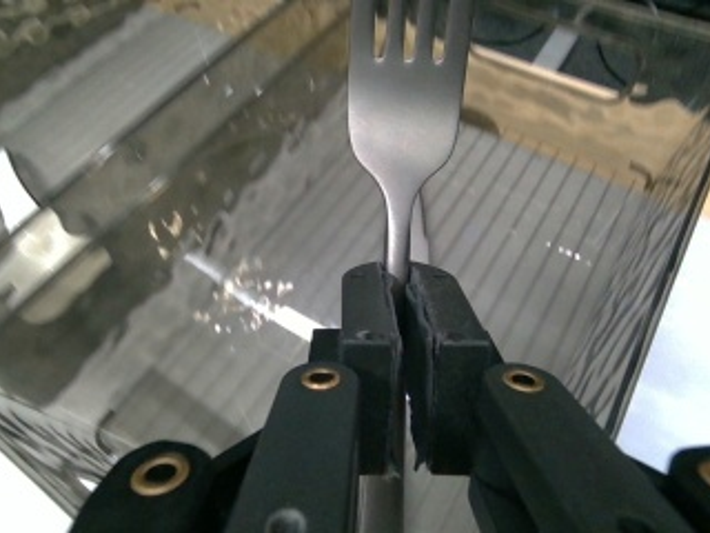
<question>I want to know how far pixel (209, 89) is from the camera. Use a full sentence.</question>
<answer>Relative to the camera, pixel (209, 89) sits at a depth of 19.2 cm.</answer>
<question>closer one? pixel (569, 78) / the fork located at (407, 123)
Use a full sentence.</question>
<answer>Of pixel (569, 78) and the fork located at (407, 123), the camera is closer to the fork located at (407, 123).</answer>
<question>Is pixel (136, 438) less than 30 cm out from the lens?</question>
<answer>Yes.</answer>
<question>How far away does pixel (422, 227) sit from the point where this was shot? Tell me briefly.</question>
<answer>The distance from the camera to pixel (422, 227) is 23.5 cm.</answer>
